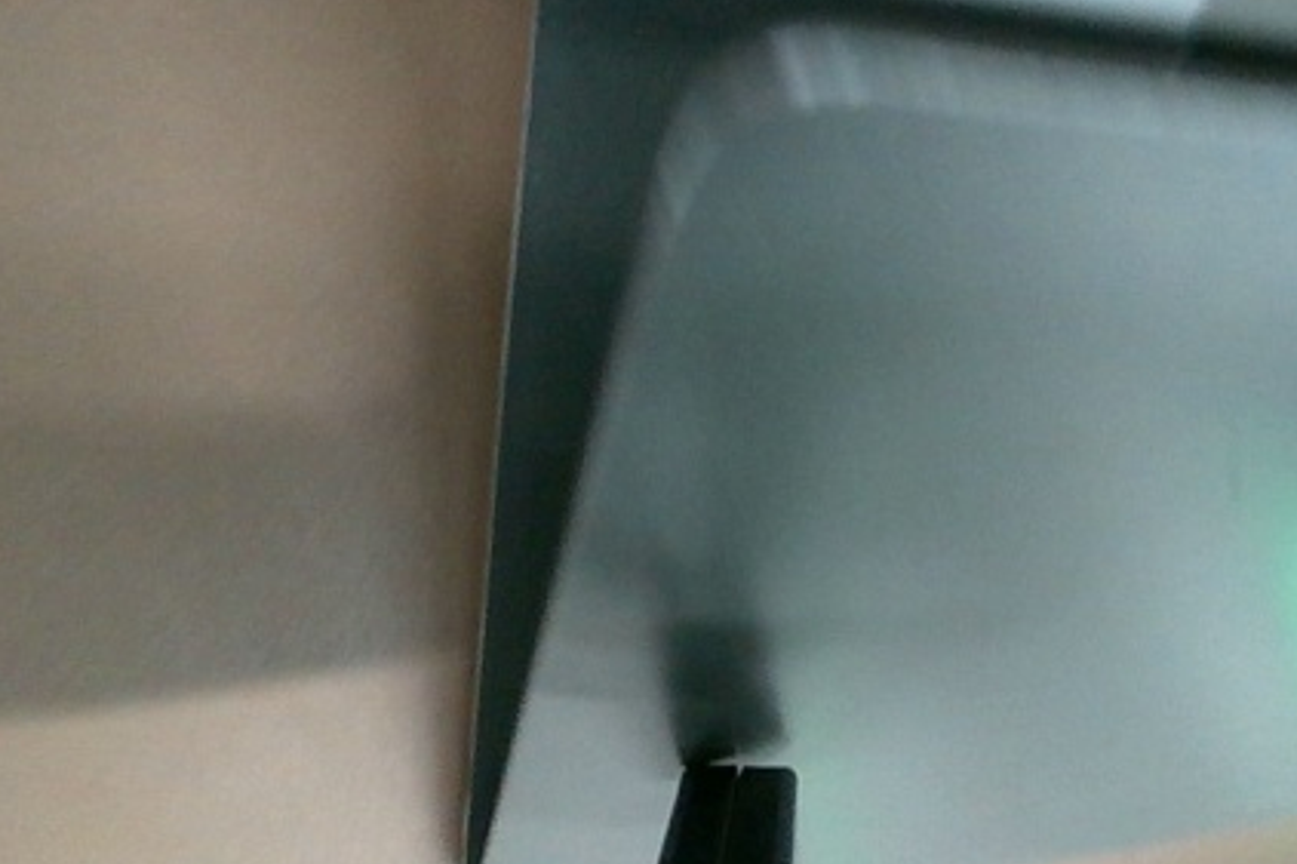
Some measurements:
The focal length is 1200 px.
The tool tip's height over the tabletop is 4.0 cm.
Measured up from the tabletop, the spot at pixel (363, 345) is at 0.0 cm.
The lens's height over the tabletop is 13.1 cm.
